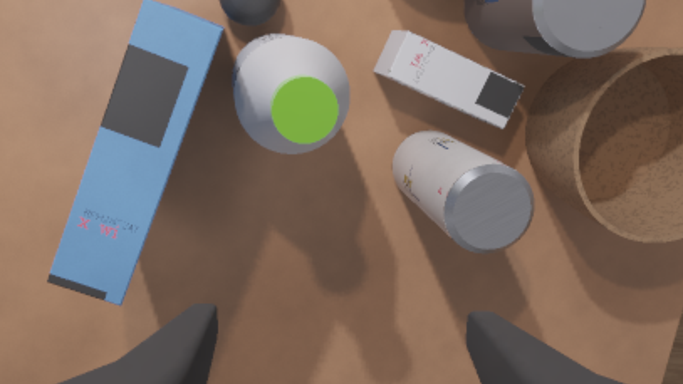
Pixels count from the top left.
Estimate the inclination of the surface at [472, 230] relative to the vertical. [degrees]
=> 90
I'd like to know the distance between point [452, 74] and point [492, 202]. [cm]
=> 10.9
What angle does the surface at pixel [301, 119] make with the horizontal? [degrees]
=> 0
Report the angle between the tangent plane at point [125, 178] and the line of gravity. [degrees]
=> 90
